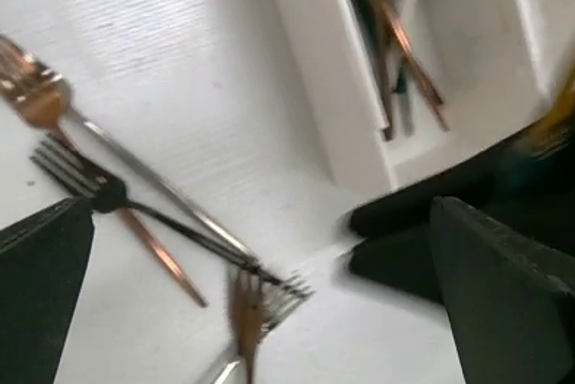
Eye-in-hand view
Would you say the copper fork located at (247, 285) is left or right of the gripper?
left
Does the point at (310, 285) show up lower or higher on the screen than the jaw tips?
lower
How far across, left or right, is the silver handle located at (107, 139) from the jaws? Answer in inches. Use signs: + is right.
-4.0
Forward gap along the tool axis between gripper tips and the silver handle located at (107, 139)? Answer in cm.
15.1
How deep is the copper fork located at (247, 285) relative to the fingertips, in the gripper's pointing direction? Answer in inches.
3.8
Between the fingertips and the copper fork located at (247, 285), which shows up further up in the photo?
the fingertips
